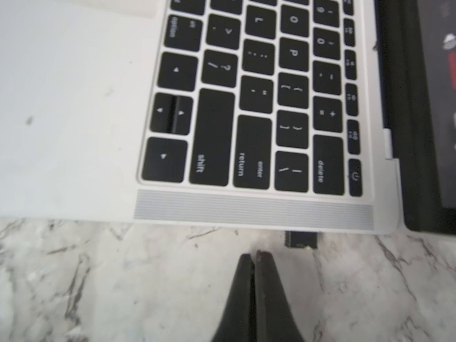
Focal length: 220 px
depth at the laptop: 11.2 cm
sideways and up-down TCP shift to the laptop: Right: 4.0 cm and up: 6.0 cm
